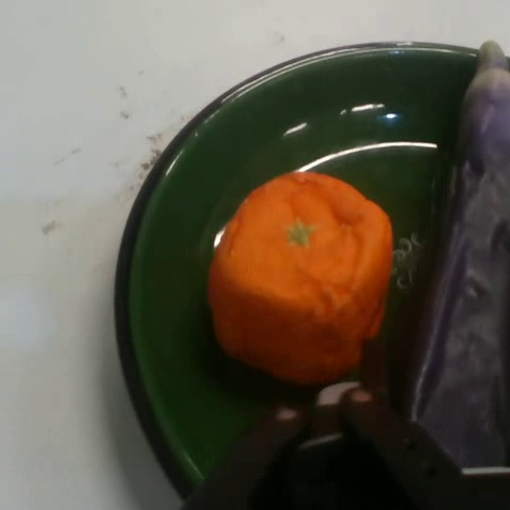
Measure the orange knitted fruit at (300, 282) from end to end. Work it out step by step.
True size ≈ 6.7 cm
Opposite edges: (262, 370), (345, 181)
Size in pixels = sqrt((345 - 262)^2 + (370 - 181)^2) = 206 px
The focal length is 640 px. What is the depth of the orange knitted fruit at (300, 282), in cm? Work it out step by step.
Distance = focal length * true size / size in pixels = 640 * 6.7 / 206 = 20.8 cm
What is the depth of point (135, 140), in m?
0.272
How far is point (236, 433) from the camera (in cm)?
20.9
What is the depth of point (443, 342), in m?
0.194
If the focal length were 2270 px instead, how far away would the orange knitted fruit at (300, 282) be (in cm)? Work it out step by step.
Distance = focal length * true size / size in pixels = 2270 * 6.7 / 206 = 73.8 cm
